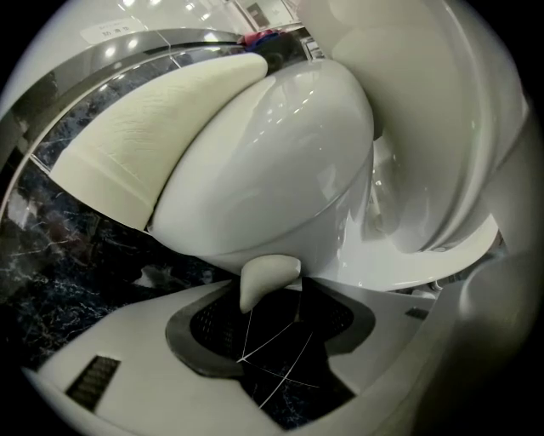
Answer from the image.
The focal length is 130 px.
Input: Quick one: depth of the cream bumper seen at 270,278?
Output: 7.1 centimeters
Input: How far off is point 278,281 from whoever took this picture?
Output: 7.3 centimeters
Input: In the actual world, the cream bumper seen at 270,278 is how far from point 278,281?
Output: 0.5 centimeters
